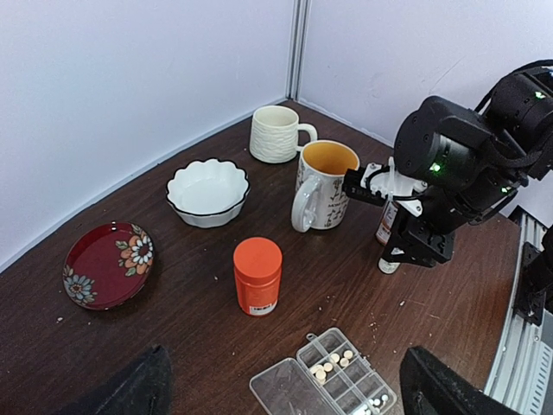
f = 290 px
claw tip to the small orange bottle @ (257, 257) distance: 212 mm
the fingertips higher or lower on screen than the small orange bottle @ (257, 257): lower
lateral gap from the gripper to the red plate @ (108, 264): left 273 mm
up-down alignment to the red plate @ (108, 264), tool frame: down 138 mm
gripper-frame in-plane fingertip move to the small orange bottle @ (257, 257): left 31 mm / down 77 mm
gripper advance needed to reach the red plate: 255 mm
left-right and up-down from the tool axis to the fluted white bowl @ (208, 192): left 138 mm / down 80 mm
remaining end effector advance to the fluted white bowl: 406 mm
